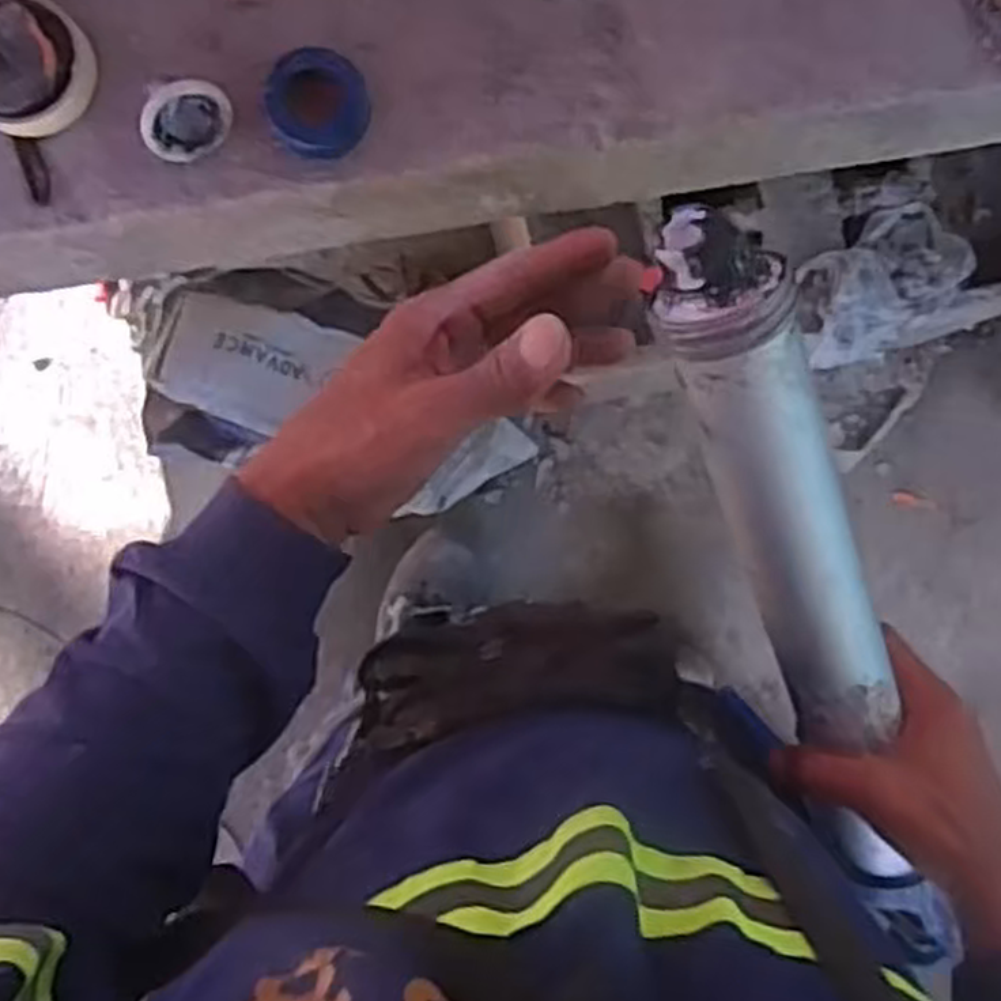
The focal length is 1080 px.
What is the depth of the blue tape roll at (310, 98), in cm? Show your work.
Edges: (318, 47), (318, 164)
Actual size ≈ 7.4 cm
Size in the image = 164 - 47 = 117 px
Distance from the camera = focal length * actual size / size in the image = 1080 * 7.4 / 117 = 68.3 cm
